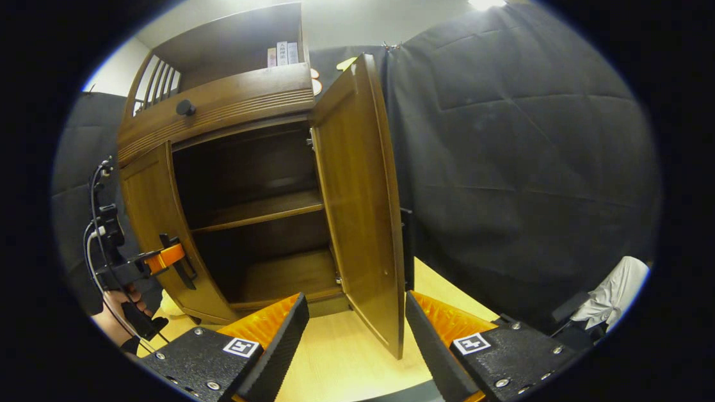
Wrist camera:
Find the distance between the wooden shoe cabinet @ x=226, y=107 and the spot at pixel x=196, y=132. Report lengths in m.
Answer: Around 0.090 m.
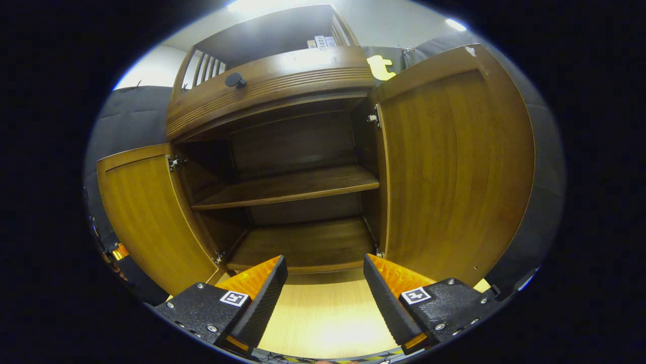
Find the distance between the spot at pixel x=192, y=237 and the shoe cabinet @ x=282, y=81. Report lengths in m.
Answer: Around 0.533 m.
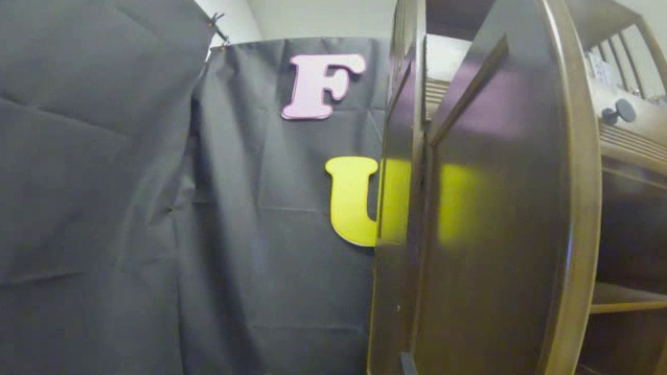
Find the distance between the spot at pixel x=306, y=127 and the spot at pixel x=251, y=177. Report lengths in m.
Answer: Around 0.254 m.
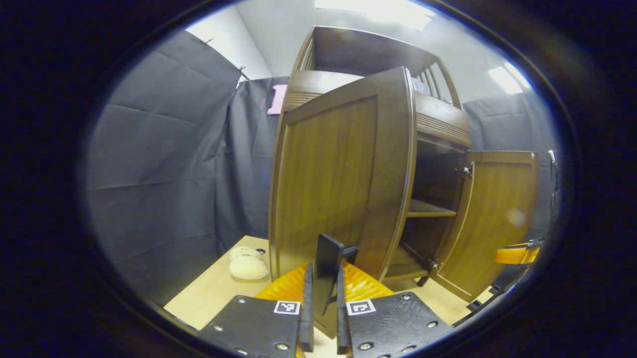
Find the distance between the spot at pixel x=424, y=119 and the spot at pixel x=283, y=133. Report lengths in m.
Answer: Around 0.383 m.
